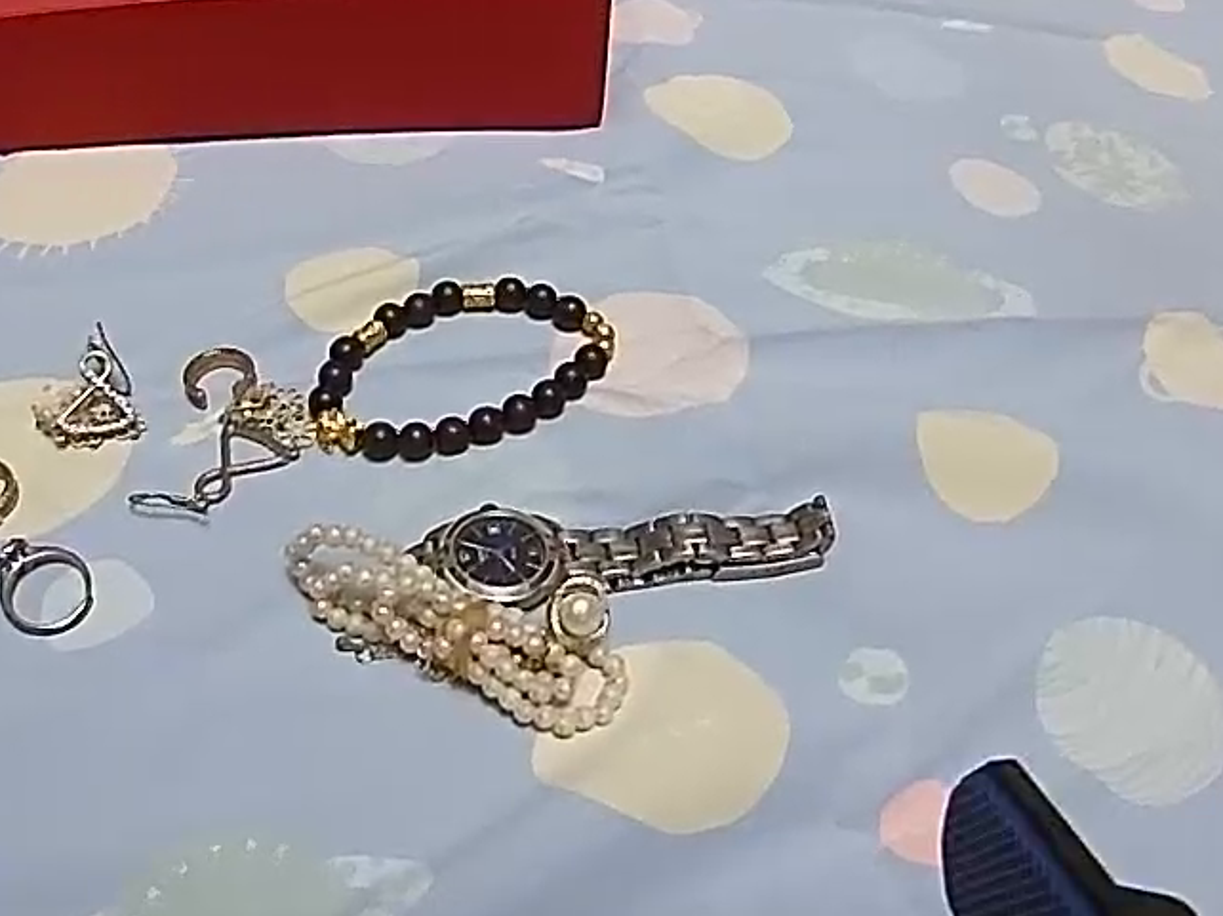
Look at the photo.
Physically, the jewelry near (416, 442) is about 0.07 m in length.
The jewelry near (416, 442) lies at roughly 0.26 m from the camera.
Measured in 3D, the distance from the watch near (522, 562) to the jewelry near (416, 442) is 0.04 m.
